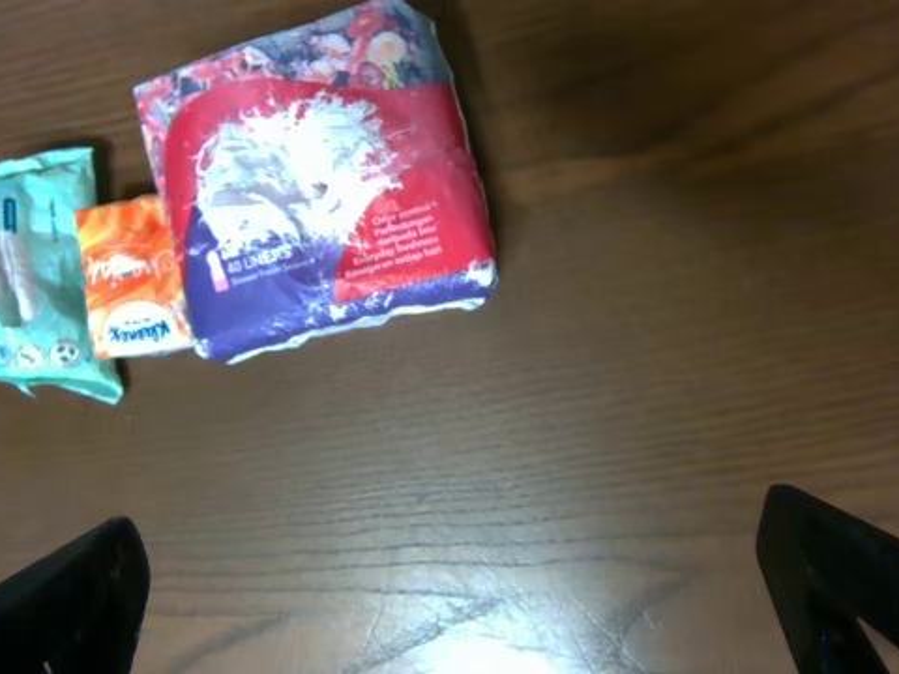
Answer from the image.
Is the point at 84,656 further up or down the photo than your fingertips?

The point at 84,656 is further down in the photo.

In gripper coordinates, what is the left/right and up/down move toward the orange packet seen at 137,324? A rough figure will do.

Move the gripper 13 centimeters left and 4 centimeters down.

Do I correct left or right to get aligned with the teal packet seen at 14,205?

left

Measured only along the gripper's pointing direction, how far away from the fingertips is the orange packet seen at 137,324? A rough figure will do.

Still 18 centimeters.

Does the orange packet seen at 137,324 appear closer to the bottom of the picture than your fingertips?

No.

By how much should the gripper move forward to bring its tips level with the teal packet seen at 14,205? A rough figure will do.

Still 21 centimeters.

